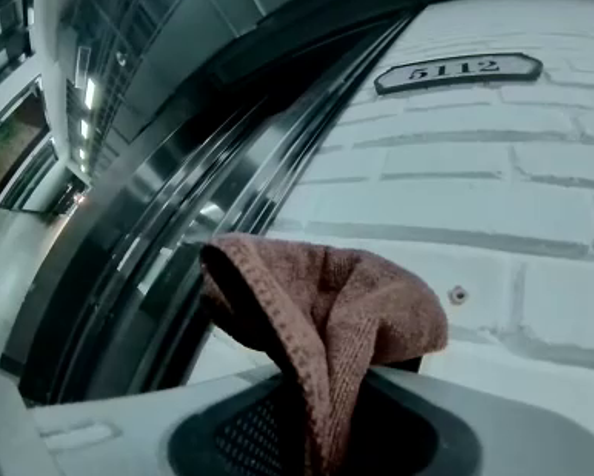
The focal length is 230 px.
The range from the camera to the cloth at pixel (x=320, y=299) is 10 cm.
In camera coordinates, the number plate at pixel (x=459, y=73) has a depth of 25 cm.
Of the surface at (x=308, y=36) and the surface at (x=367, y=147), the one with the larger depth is the surface at (x=308, y=36).
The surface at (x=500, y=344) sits 9 cm from the camera.
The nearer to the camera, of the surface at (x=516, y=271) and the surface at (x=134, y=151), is the surface at (x=516, y=271).
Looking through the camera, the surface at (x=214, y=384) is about 8 cm away.
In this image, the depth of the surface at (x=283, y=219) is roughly 26 cm.
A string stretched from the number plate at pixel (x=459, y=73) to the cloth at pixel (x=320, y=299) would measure 39 cm.
